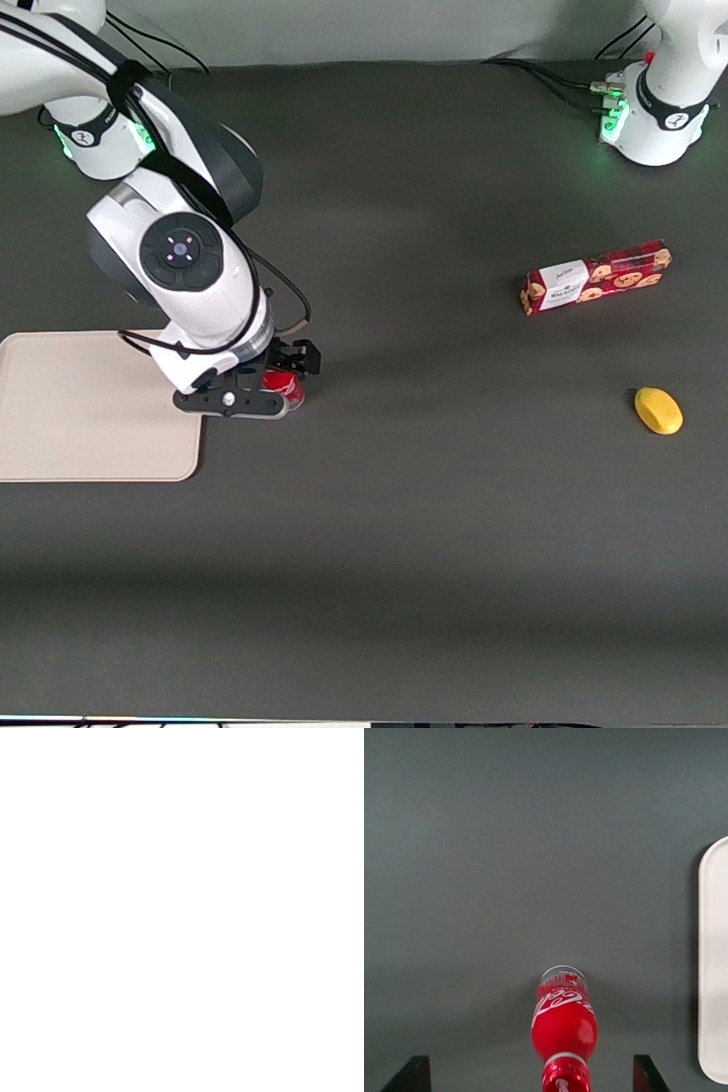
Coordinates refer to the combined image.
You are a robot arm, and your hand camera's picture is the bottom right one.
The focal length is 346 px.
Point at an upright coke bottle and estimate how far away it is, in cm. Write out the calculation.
Pixel: (561, 1037)
Endpoints: (531, 1039), (597, 1039)
Apparent span = 597 - 531 = 66 px
Physical span ≈ 4.8 cm
Distance = focal length * physical span / apparent span = 346 * 4.8 / 66 = 25.2 cm
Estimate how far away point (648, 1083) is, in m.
0.113
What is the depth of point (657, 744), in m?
0.336
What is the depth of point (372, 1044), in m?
0.390
